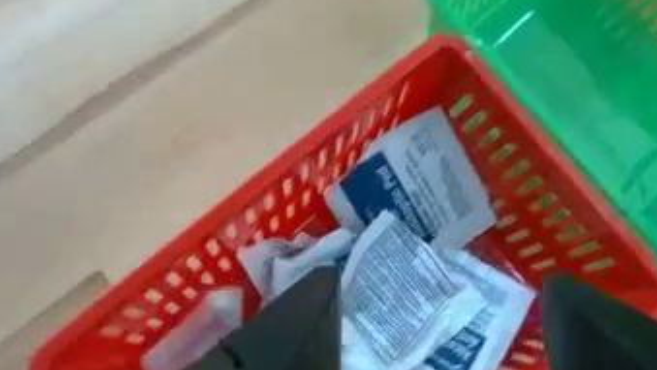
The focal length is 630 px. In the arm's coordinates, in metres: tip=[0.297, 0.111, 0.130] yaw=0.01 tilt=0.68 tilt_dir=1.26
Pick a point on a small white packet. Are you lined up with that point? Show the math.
Small white packet: pixel (214, 318)
Spot straight below the gripper: (335, 337)
Error right in the picture ≈ -0.042 m
Error up in the picture ≈ 0.004 m
Picture right, in the arm's axes = (cos(yaw), sin(yaw)) = (cos(0.01), sin(0.01)) = (1.000, 0.010)
Picture up, in the arm's axes = (-sin(yaw), cos(yaw)) = (-0.010, 1.000)
Move = error right × picture right + error up × picture up = -0.042 × (1.000, 0.010) + 0.004 × (-0.010, 1.000) = (-0.042, 0.004) m
Goal = tip + move = (0.297, 0.111) + (-0.042, 0.004) = (0.255, 0.115) m
Length of the move = √((-0.042)² + 0.004²) = 0.042 m
Lined up (within 0.02 m)? 0.042 ≥ 0.02, so no
